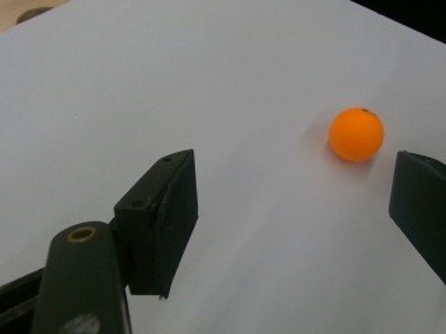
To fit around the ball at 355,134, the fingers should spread 3.9cm.
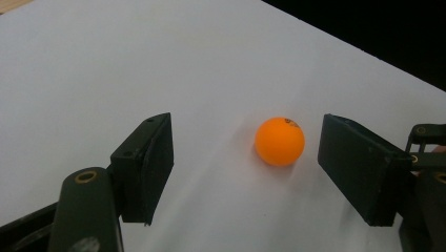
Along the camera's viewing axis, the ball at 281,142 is 17.3cm out.
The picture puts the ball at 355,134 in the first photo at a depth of 21.3cm.
